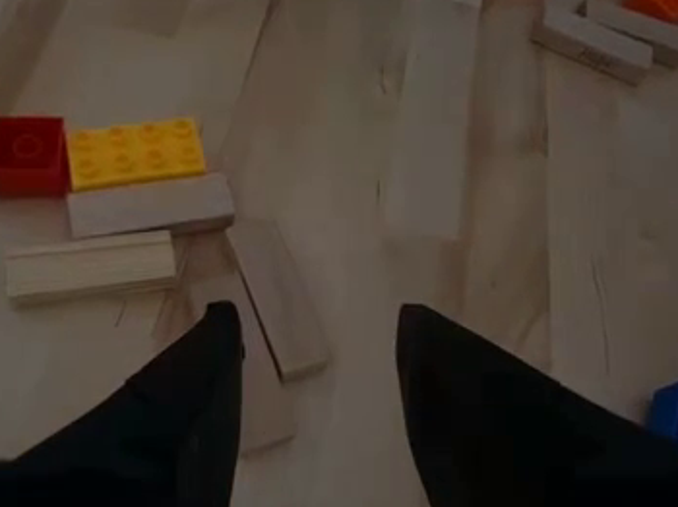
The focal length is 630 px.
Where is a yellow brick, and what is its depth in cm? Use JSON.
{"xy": [121, 155], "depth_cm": 29.9}
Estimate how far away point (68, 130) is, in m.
0.33
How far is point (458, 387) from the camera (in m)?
0.08
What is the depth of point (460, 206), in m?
0.34
